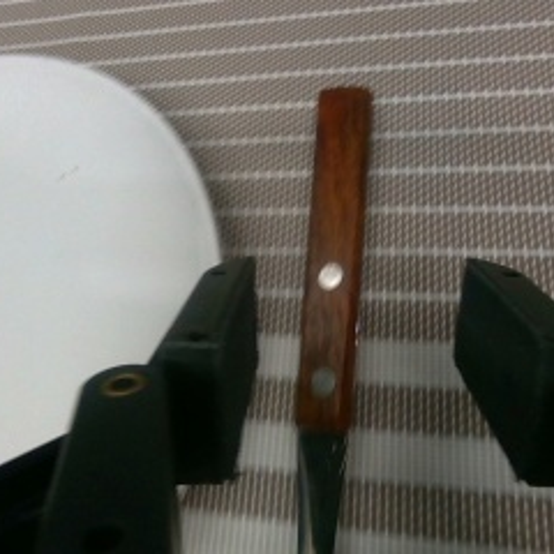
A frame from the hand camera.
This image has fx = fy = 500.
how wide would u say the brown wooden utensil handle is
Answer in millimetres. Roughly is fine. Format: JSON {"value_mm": 14}
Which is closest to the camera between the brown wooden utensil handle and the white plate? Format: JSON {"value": "brown wooden utensil handle"}
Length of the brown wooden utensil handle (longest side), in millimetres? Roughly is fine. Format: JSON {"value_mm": 95}
